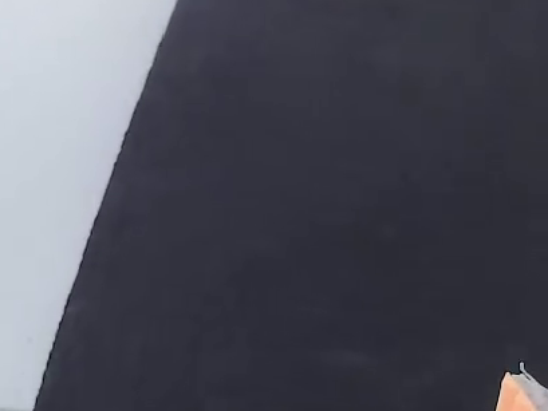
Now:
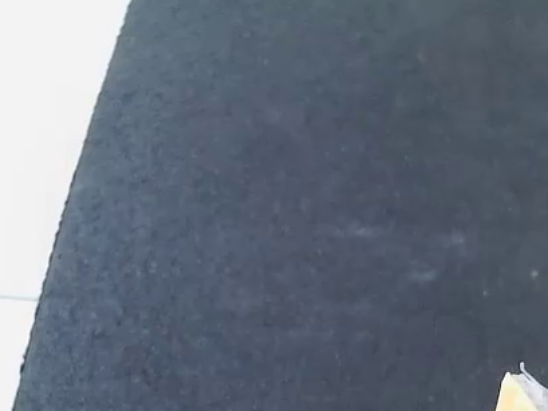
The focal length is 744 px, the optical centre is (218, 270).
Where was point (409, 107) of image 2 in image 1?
[397, 237]
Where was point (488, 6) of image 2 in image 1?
[477, 133]
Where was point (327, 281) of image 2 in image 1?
[313, 406]
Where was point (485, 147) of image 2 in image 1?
[470, 275]
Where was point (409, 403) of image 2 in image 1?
out of view
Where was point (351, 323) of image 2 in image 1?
out of view
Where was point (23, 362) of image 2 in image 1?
out of view
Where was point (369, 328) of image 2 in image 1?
out of view
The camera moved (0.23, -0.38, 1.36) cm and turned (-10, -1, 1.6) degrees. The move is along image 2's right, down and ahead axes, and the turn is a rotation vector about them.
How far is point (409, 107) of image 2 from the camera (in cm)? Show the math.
In image 1: (397, 237)
Lens distortion: too large to triangulate
Depth ≈ 47.6 cm
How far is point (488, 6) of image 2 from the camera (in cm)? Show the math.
In image 1: (477, 133)
Lens distortion: too large to triangulate
Depth ≈ 53.0 cm
